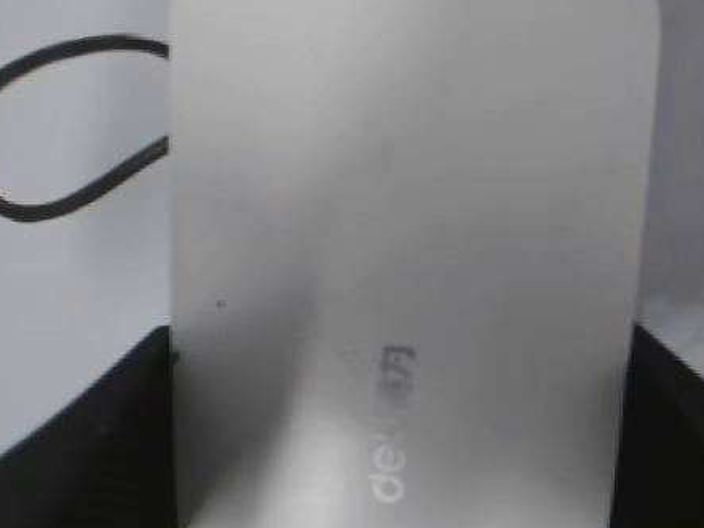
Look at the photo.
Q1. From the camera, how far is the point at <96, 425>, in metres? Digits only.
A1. 0.090

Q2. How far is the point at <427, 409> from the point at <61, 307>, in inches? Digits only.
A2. 3.5

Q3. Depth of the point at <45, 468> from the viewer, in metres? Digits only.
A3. 0.083

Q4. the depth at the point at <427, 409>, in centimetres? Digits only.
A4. 10.2

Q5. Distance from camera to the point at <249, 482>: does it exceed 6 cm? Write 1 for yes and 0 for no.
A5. 1

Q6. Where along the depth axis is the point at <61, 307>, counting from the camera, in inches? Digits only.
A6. 6.3

